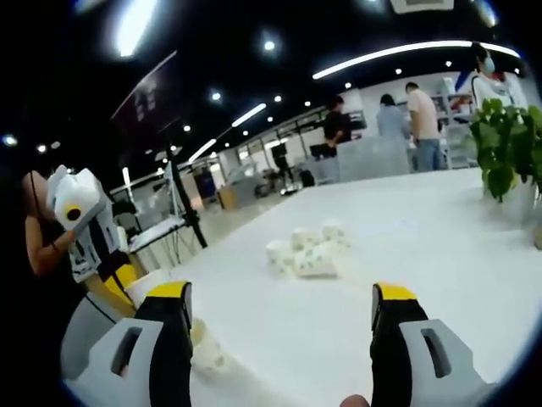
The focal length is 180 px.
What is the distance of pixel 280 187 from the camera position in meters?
5.372

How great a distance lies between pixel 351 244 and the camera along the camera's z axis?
0.432m

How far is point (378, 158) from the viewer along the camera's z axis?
0.971 m

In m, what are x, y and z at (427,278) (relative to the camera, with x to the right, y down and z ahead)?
(0.258, 0.127, 0.217)

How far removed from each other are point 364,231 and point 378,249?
0.363 ft

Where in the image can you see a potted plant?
(506, 148)

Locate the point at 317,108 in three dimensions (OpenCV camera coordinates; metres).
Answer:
(1.145, -3.004, 4.901)

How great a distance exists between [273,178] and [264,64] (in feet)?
11.047

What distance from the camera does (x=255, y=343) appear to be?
0.738 feet

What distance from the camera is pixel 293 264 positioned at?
1.199 ft

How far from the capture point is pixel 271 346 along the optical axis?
214 mm

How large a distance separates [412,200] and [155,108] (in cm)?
108.2

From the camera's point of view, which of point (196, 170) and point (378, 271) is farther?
point (196, 170)

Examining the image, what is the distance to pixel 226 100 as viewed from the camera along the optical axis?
353.9 cm

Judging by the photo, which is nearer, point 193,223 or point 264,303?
point 264,303

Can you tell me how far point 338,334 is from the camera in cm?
20.3

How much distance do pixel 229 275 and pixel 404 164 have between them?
1.068 m

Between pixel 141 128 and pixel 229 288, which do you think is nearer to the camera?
pixel 229 288
